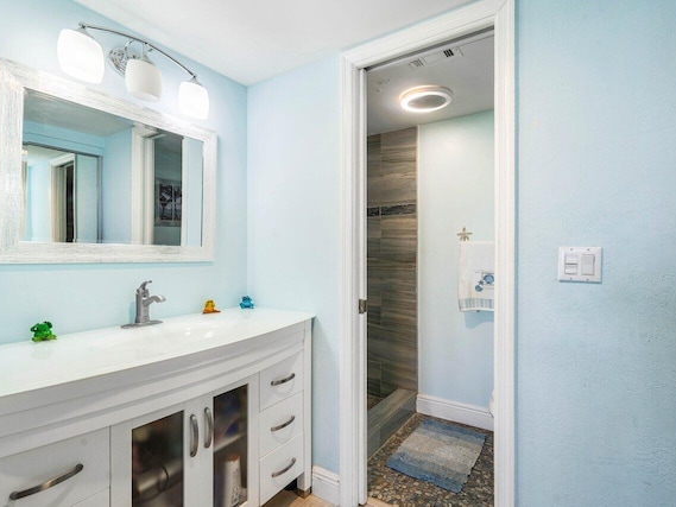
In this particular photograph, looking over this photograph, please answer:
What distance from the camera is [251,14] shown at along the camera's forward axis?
140 centimetres

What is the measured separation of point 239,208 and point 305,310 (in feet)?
2.33

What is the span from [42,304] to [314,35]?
1.52m

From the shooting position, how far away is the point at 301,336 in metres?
1.63

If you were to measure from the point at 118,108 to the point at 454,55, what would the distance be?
1.54m

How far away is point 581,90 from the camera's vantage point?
1096mm

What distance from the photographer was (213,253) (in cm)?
183

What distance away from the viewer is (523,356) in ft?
3.94

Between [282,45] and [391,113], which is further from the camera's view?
[391,113]

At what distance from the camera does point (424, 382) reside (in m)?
2.56

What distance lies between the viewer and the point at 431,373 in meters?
2.52

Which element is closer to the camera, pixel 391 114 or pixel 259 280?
pixel 259 280

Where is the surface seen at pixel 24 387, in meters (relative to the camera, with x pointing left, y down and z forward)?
(0.72, 0.31, 0.82)

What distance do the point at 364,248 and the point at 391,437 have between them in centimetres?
138

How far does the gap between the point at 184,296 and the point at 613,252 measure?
1.78 m

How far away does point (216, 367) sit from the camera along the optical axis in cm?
122

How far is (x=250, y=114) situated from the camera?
2.00m

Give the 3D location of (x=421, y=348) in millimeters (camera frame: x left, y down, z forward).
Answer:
(-642, 728, 2574)

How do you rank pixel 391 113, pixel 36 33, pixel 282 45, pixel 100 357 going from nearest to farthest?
pixel 100 357, pixel 36 33, pixel 282 45, pixel 391 113

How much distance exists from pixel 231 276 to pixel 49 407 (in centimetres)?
110

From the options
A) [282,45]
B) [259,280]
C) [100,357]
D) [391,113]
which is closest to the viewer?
[100,357]

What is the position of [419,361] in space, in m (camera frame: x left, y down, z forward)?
(-0.63, 0.83, 2.58)

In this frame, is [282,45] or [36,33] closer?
[36,33]
